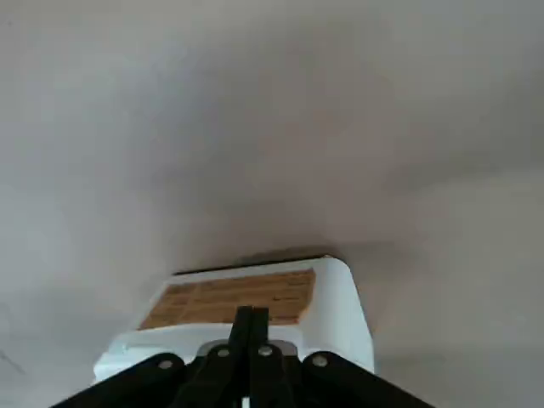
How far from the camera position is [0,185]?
344 mm

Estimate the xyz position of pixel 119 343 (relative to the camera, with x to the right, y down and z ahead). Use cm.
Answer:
(-12.7, 11.5, 27.1)

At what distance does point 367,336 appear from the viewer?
0.318m

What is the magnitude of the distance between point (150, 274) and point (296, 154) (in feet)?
0.741

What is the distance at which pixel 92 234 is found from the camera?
0.354 m

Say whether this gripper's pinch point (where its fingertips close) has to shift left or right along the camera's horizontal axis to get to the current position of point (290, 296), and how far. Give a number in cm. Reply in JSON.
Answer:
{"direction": "right", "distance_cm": 2.2}

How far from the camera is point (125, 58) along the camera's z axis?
0.242 m

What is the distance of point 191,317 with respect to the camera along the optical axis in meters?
0.278

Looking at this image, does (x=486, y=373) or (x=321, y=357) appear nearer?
(x=321, y=357)

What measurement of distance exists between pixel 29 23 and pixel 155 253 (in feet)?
0.726

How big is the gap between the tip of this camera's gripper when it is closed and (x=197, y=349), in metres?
0.111

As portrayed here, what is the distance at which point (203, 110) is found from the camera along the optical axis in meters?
0.251

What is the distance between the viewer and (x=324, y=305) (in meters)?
0.246

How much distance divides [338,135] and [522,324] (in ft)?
0.788

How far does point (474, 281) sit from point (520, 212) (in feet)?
0.241

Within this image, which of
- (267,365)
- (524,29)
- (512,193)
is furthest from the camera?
(512,193)

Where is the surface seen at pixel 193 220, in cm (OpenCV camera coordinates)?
(-7.6, 1.4, 31.2)

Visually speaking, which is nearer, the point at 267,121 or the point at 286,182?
the point at 267,121

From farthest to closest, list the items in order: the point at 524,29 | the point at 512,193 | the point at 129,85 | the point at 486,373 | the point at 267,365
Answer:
the point at 486,373
the point at 129,85
the point at 512,193
the point at 524,29
the point at 267,365

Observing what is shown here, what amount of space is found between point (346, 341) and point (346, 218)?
0.096 m

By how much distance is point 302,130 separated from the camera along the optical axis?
242 mm

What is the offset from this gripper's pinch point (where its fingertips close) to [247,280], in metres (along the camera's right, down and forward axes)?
(-0.015, 0.015, 0.148)

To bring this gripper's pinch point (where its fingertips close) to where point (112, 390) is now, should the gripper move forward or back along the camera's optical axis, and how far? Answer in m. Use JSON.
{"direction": "back", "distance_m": 0.065}

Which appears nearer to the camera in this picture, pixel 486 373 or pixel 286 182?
pixel 286 182

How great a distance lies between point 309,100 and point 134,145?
15.5cm

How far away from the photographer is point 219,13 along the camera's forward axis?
211 millimetres

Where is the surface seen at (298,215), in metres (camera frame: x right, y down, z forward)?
(0.022, 0.009, 0.283)
